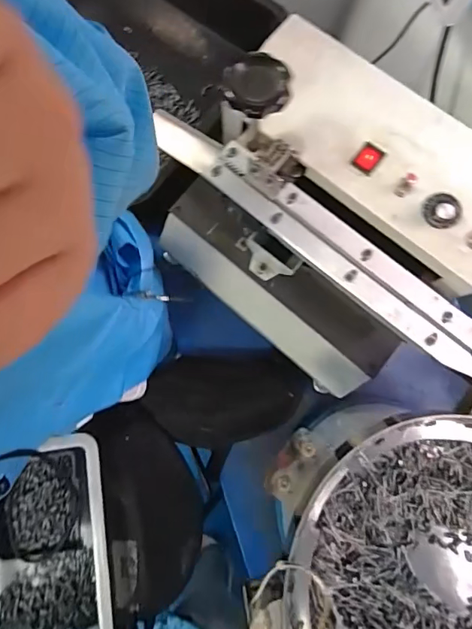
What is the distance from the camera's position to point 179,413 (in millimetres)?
739

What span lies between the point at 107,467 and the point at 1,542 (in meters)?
0.172

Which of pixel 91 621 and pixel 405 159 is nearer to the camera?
pixel 405 159

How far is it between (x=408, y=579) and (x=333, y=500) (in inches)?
4.25

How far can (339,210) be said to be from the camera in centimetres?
52.9

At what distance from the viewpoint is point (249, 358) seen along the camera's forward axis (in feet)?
2.540

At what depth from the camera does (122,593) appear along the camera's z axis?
700 mm

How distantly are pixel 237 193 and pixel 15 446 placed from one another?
0.328 m

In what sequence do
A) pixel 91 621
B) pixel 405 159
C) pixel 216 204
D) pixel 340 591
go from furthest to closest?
pixel 91 621 > pixel 216 204 > pixel 340 591 > pixel 405 159

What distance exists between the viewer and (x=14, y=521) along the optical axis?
69.6 cm

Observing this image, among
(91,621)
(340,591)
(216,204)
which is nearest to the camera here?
(340,591)

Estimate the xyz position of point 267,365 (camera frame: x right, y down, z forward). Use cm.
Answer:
(4.8, 6.8, 76.3)

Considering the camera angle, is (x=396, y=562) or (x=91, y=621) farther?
(x=91, y=621)

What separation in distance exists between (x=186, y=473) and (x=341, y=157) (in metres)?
0.476

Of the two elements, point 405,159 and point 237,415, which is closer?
point 405,159

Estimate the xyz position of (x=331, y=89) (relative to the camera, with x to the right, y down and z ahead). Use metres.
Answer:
(0.106, -0.251, 0.477)

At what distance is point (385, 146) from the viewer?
47.9cm

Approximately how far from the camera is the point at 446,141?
466 mm

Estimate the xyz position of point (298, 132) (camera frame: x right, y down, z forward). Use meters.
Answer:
(0.071, -0.211, 0.500)

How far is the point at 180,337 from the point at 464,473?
43.9 centimetres

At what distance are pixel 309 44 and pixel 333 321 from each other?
340 mm

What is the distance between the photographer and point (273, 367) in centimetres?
76.1

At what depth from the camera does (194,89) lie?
785mm
